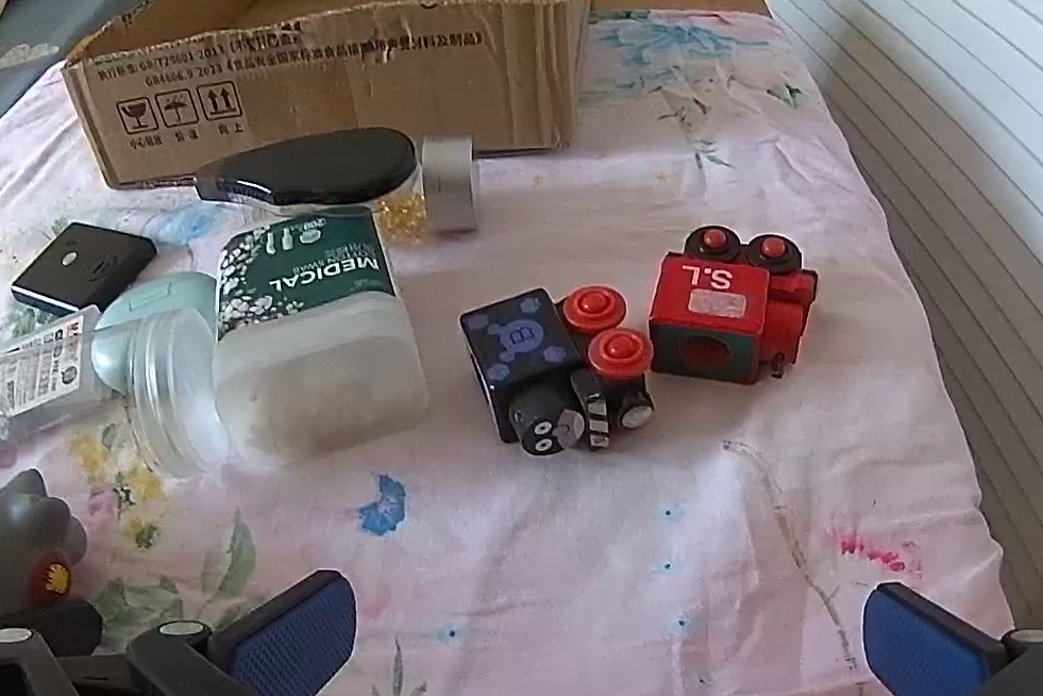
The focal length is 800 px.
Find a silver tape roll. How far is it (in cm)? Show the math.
Pixel: (451, 182)
Opposite edges: (446, 138), (453, 234)
Size in pixels = √((453 - 446)² + (234 - 138)²) = 96 px
Real size ≈ 3.7 cm
Depth = focal length · real size / size in pixels = 800 · 3.7 / 96 = 30.8 cm
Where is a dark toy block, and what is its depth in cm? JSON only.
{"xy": [550, 374], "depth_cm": 23.1}
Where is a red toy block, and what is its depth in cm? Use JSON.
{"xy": [730, 320], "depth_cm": 24.4}
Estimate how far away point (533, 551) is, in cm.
22.0
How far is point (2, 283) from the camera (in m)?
0.304
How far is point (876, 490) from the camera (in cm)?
23.0
